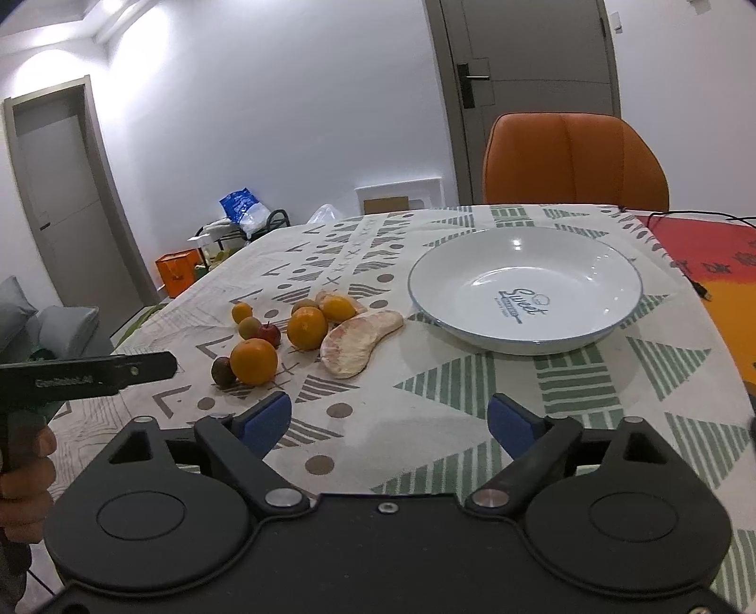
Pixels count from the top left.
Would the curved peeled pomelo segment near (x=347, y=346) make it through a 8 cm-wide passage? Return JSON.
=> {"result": true}
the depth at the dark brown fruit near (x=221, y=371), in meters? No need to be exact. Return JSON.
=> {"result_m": 0.28}
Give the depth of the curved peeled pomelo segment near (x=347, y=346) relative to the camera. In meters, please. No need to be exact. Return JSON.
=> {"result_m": 0.28}
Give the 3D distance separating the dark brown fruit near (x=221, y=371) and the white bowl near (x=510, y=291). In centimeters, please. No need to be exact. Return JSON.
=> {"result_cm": 28}
